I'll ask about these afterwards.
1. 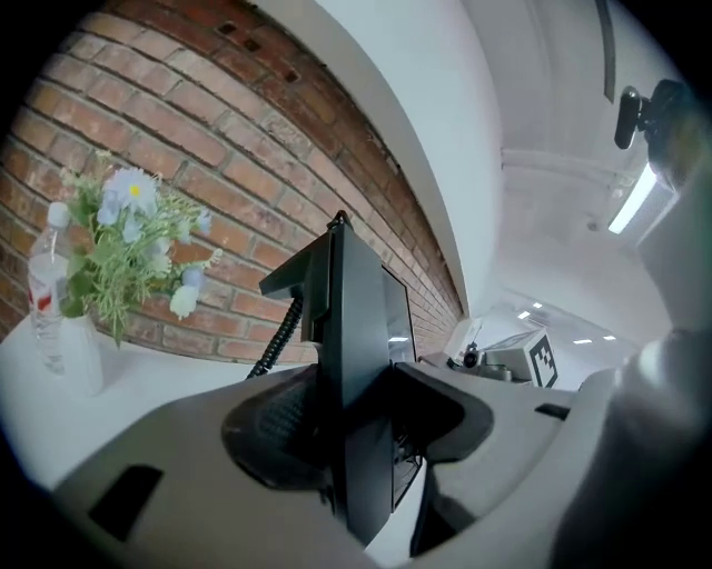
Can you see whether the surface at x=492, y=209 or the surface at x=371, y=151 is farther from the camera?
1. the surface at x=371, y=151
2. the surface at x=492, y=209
2. the surface at x=492, y=209

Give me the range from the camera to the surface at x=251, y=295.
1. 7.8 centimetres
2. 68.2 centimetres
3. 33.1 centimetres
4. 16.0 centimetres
3. 33.1 centimetres

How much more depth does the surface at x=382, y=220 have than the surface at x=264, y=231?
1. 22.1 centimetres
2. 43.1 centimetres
1. 22.1 centimetres

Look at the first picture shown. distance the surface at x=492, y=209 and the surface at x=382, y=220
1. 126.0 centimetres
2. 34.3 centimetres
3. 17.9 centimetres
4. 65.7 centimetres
1. 126.0 centimetres

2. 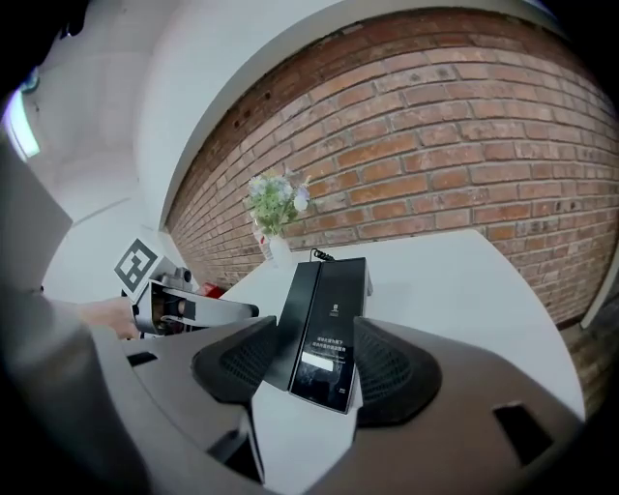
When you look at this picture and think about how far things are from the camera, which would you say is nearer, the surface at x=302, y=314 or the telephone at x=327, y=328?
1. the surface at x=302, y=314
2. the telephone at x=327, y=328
2. the telephone at x=327, y=328

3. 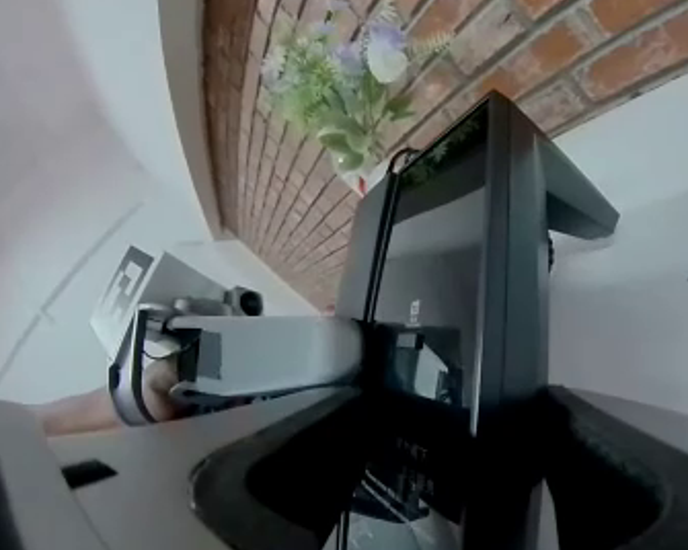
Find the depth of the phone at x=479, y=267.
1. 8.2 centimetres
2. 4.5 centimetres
1. 8.2 centimetres

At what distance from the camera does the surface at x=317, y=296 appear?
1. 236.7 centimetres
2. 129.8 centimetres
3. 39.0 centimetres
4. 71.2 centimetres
1. 236.7 centimetres

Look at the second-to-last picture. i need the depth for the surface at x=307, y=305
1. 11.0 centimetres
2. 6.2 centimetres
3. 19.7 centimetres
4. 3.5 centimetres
3. 19.7 centimetres

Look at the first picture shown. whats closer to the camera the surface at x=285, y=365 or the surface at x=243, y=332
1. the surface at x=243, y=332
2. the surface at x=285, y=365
1. the surface at x=243, y=332

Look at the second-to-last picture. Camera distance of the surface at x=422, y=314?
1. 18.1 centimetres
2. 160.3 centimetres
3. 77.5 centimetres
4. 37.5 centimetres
1. 18.1 centimetres

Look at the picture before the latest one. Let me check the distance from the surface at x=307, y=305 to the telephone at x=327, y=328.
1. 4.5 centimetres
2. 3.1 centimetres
1. 4.5 centimetres

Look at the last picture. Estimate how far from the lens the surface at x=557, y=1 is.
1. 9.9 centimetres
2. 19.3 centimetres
2. 19.3 centimetres

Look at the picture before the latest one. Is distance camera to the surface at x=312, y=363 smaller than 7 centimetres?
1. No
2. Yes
1. No

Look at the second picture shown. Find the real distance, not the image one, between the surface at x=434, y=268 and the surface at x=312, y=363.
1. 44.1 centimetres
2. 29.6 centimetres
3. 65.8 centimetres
2. 29.6 centimetres

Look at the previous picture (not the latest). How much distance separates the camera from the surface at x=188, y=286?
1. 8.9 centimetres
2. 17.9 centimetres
2. 17.9 centimetres

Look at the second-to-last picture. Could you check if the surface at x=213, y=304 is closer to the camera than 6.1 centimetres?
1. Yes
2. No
2. No

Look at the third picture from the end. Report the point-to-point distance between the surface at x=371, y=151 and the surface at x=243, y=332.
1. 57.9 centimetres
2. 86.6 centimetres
1. 57.9 centimetres

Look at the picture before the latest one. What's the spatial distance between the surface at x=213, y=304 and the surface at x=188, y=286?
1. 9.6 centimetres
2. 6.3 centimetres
1. 9.6 centimetres

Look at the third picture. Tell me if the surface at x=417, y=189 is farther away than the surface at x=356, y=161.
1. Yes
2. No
2. No

